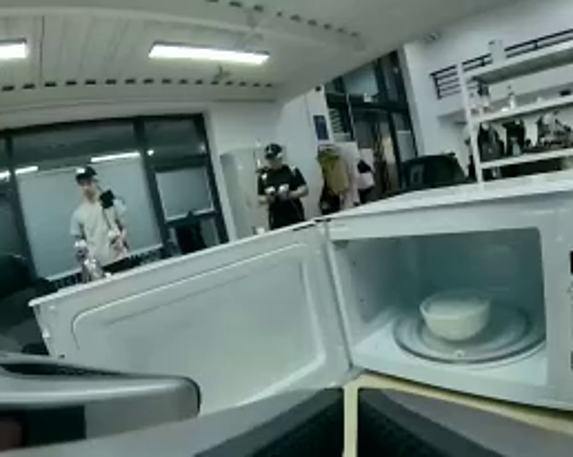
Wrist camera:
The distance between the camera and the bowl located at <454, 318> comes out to 0.41 metres.
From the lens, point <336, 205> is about 5.18 metres away.
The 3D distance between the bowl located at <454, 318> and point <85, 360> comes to 0.44 metres.
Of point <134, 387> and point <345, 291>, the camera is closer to point <134, 387>.
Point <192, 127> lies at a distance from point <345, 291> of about 4.68 metres.
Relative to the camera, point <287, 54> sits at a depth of 3.91 metres.
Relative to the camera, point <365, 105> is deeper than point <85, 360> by 5.11 metres.
